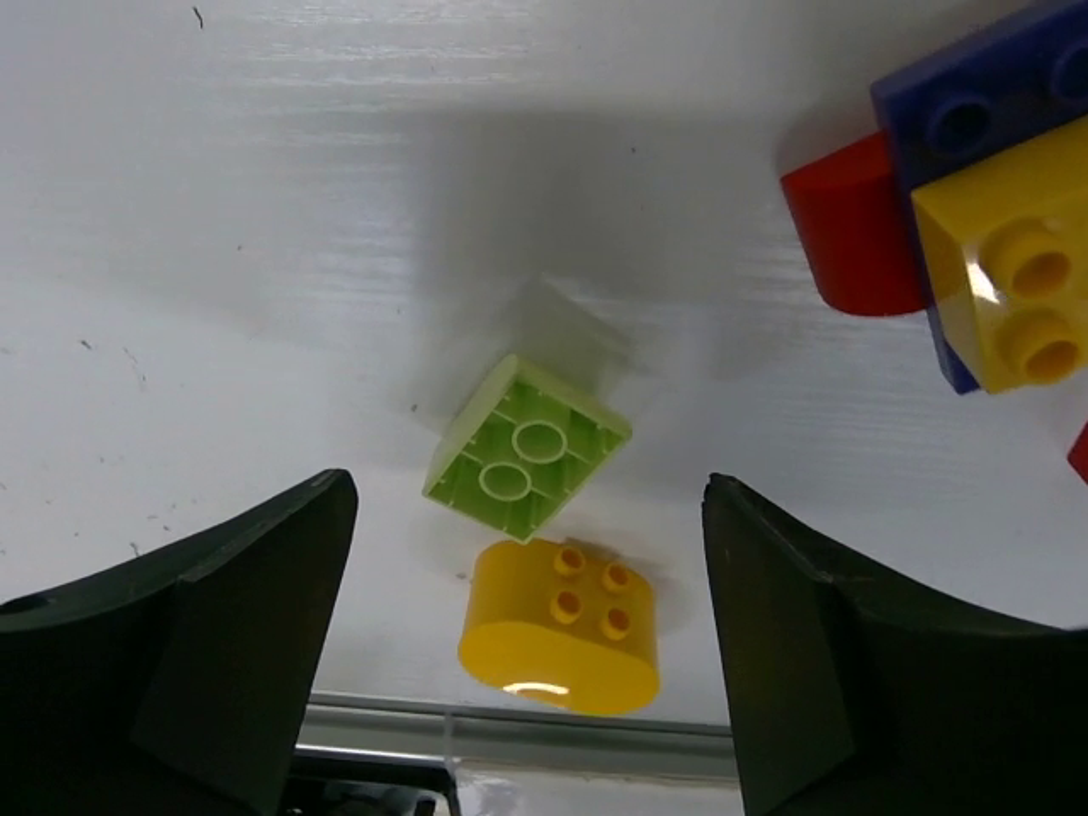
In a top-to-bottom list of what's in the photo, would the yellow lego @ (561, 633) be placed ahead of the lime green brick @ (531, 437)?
no

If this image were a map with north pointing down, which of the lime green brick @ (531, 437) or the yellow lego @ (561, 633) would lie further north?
the yellow lego

